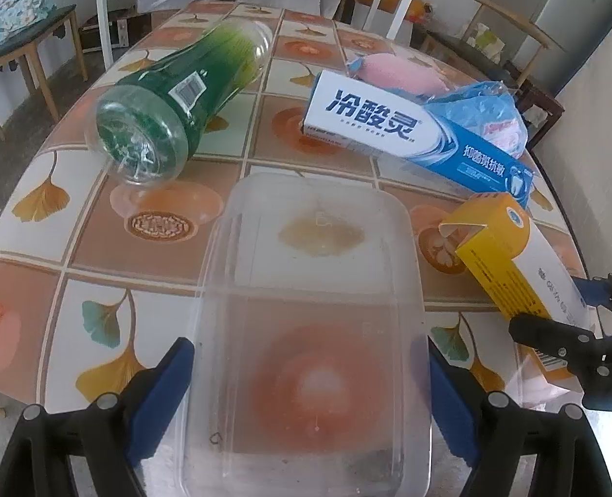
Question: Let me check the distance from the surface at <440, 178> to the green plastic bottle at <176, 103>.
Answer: approximately 21.9cm

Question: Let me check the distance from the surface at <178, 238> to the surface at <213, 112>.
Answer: approximately 8.6cm

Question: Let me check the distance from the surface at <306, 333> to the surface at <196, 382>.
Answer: approximately 6.0cm

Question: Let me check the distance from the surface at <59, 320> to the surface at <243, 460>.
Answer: approximately 11.8cm

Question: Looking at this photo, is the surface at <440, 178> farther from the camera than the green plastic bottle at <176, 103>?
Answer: yes

